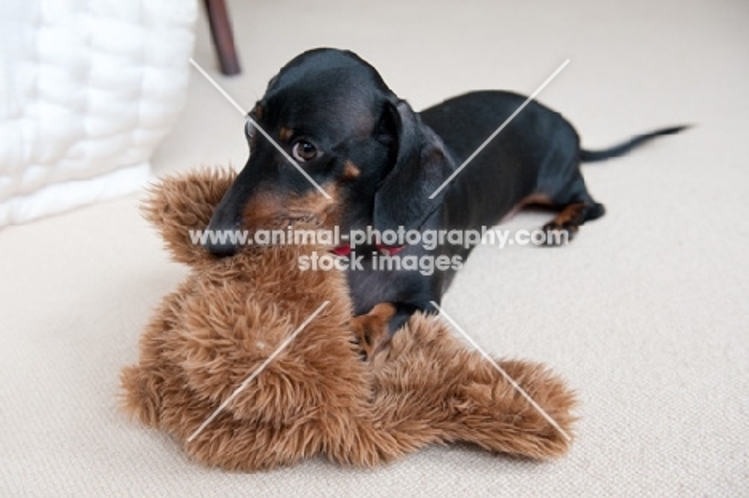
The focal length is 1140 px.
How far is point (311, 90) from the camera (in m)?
1.00
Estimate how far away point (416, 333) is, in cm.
102.1
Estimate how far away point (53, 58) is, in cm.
127.2
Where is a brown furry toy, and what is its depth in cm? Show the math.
Location: (314, 365)
Edge pixels: (154, 314), (567, 445)
Size in the image = sqrt((567 - 154)**2 + (445 - 314)**2) = 433 px
Real size ~ 35.7 cm
Depth = focal length * real size / size in the image = 1140 * 35.7 / 433 = 94.0 cm
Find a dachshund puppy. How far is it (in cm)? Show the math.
Location: (400, 176)
Edge pixels: (240, 173), (676, 132)
Size in the image = sqrt((676 - 240)**2 + (173 - 132)**2) = 438 px
Real size ~ 40.0 cm
Depth = focal length * real size / size in the image = 1140 * 40.0 / 438 = 104.1 cm
